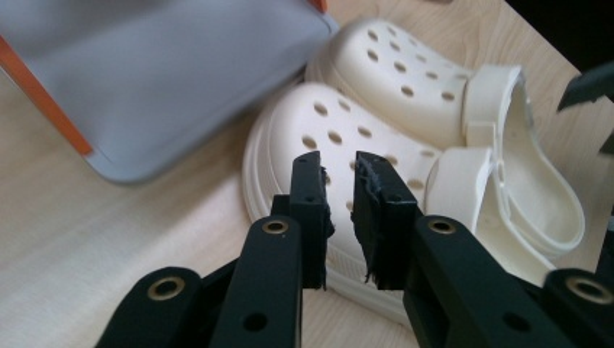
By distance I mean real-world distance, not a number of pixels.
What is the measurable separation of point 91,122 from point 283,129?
126 millimetres

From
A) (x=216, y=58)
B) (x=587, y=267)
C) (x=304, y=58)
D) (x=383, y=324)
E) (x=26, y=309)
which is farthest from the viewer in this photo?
(x=587, y=267)

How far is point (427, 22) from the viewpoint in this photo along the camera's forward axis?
1.226 ft

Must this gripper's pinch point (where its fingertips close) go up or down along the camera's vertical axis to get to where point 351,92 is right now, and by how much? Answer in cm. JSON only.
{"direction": "up", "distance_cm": 6.2}

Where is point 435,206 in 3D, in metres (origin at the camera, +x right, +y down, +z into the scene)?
(0.063, 0.016, 0.155)

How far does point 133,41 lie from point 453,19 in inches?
14.42

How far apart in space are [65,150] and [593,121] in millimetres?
575

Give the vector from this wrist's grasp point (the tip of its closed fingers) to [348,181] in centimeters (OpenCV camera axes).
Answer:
(1.4, 0.3, 6.8)

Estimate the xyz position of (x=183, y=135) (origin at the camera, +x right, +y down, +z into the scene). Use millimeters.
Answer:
(-86, -27, 218)

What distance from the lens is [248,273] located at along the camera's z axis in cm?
6.0

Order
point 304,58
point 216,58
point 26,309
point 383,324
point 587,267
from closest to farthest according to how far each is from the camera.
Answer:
1. point 26,309
2. point 383,324
3. point 216,58
4. point 304,58
5. point 587,267

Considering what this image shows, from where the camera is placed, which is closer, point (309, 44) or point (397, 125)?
point (397, 125)

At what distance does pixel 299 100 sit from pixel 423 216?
0.129 meters

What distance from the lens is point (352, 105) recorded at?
207mm

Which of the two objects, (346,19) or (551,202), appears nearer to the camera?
(551,202)

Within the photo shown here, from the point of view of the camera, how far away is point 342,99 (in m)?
0.204

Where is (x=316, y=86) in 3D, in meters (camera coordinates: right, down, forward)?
(0.006, -0.056, 0.202)

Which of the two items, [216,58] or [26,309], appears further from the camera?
[216,58]

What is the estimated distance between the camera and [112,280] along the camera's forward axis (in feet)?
0.596

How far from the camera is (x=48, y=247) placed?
17.8 cm

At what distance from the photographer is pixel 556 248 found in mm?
233

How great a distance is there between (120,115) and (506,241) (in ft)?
0.867

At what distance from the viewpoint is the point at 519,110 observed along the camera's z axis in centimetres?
24.4

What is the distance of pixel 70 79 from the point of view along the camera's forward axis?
0.207m

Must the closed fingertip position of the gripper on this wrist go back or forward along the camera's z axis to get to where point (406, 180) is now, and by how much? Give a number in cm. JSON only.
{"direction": "forward", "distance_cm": 6.5}

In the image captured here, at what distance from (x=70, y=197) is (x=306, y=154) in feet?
0.540

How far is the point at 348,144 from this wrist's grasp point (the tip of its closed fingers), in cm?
8.1
